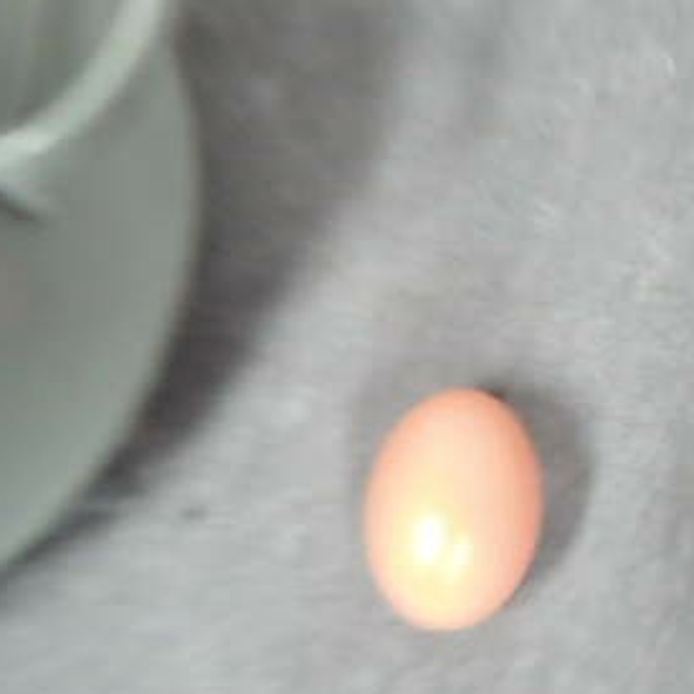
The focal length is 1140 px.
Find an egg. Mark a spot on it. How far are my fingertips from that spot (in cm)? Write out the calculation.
Where the fingertips would meet: pixel (371, 639), depth ≈ 13.4 cm
Egg: pixel (454, 507), depth ≈ 26.8 cm
Ahead = object depth − fingertip depth = 26.8 − 13.4 = 13.4 cm
Right of the fingertips ≈ 1.9 cm
Down from the fingertips ≈ -0.5 cm
Distance = √(ahead² + right² + down²) = √(13.4² + 1.9² + (-0.5)²) = 13.5 cm
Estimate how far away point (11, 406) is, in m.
0.263
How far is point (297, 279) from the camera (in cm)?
33.6
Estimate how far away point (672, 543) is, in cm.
28.8
